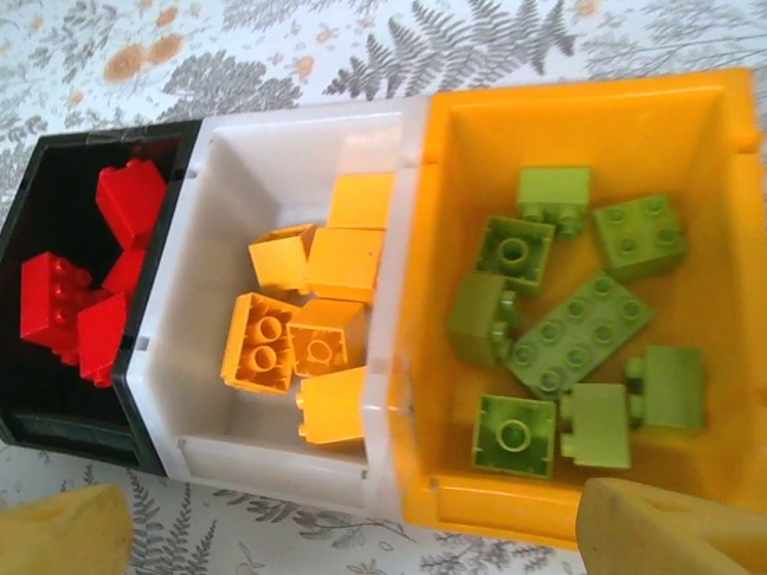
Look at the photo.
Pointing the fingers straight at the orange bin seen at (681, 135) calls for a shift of 13.6 centimetres to the right and 4.1 centimetres up.
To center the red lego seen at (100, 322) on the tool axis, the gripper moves 12.9 centimetres to the left and 5.9 centimetres down.
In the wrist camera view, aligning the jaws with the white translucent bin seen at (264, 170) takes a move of 4.5 centimetres to the left and 1.0 centimetres up.
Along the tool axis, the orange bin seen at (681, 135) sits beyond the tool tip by 15.5 centimetres.
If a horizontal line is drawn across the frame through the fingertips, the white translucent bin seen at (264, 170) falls above it.
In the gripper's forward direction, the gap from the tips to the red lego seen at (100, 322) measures 18.4 centimetres.
